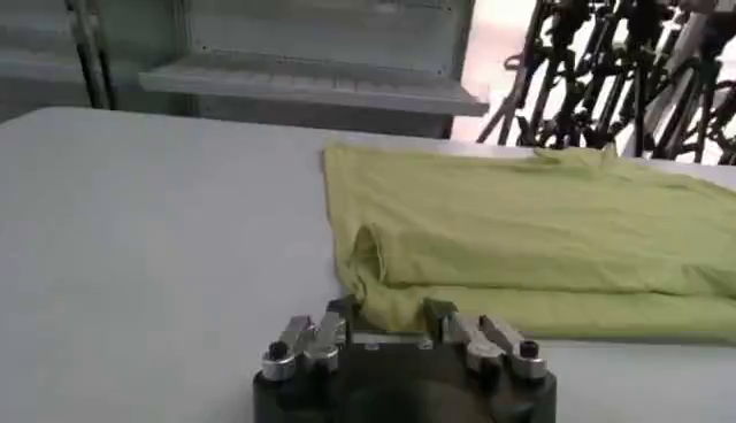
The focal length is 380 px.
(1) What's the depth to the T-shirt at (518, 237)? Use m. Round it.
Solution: 0.32 m
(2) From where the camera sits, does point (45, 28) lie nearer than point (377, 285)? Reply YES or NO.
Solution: NO
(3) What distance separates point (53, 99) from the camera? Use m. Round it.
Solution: 1.20 m
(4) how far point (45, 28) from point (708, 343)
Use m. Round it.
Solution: 1.64 m
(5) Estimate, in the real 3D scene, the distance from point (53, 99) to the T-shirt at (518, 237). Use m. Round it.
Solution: 1.48 m
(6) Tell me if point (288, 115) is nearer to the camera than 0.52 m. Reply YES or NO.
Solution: NO
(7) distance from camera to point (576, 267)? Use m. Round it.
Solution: 0.29 m
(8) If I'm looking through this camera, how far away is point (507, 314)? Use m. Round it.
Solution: 0.24 m
